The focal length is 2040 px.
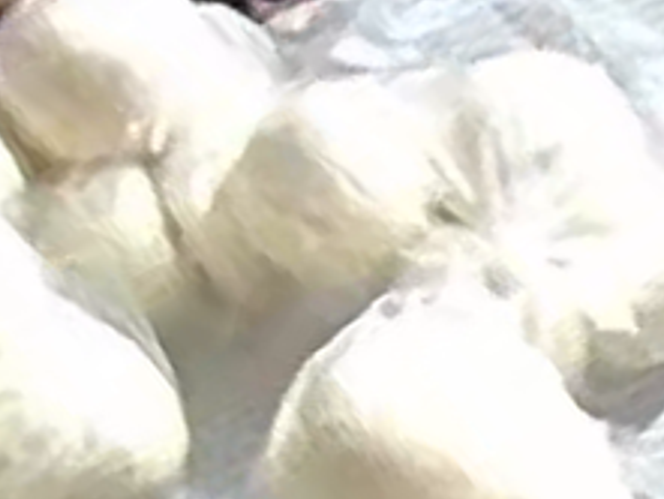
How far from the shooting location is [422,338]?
2.420 feet

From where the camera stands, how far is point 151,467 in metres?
0.798

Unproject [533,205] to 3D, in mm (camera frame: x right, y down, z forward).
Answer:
(84, -18, 849)

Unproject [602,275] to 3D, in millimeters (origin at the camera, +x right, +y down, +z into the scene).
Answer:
(117, 11, 879)

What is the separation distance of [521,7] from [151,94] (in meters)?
0.298

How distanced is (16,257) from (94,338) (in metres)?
0.050

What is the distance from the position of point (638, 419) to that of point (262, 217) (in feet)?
0.611

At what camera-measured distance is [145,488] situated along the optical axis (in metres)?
0.799

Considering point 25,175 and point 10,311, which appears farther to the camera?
point 25,175

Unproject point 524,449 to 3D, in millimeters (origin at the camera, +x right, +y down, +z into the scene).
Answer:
(72, 75, 763)

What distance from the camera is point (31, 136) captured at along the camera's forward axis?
93.9cm

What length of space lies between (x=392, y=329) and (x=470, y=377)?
0.127 feet

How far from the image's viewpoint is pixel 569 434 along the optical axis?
0.769 m

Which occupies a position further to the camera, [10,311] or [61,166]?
[61,166]

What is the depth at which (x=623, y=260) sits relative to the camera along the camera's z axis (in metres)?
0.883

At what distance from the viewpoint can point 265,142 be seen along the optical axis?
89.1 centimetres

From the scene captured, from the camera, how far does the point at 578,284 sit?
0.879 meters

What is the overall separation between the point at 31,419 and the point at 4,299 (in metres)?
0.064

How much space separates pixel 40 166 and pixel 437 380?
0.913 feet

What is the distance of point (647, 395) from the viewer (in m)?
0.887
